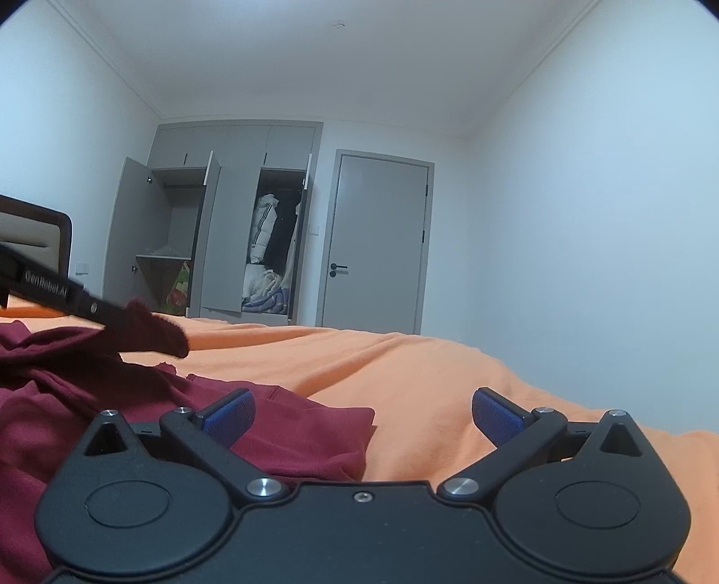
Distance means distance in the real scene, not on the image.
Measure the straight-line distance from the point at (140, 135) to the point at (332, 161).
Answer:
Around 6.4ft
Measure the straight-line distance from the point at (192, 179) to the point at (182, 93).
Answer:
Around 3.1ft
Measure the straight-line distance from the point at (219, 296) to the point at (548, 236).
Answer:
Around 8.6ft
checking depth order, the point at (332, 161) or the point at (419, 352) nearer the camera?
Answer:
The point at (419, 352)
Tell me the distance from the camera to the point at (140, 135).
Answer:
Around 7.8ft
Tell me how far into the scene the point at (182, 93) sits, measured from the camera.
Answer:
Around 7.9ft
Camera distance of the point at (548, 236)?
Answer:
Around 5.5ft
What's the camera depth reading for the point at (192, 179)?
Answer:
Around 9.8ft
